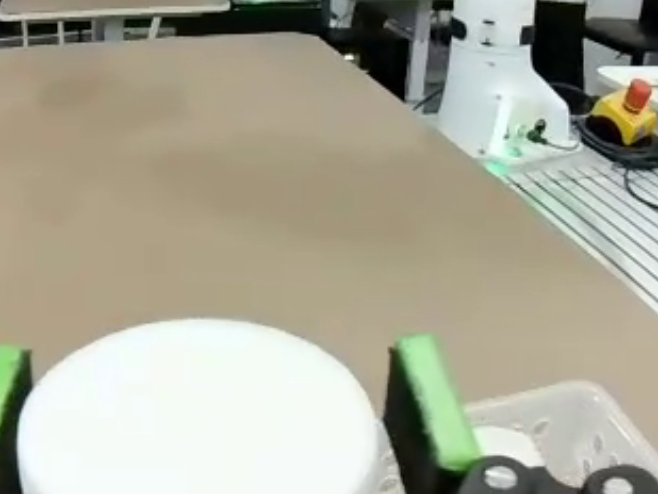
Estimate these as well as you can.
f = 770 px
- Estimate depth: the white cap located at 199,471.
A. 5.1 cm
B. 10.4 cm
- B
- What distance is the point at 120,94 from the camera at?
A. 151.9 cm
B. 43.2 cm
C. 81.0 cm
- C
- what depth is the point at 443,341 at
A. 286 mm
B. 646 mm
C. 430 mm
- C
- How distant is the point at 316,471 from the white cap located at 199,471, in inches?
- 0.6 in
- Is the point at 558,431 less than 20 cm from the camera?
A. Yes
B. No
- B
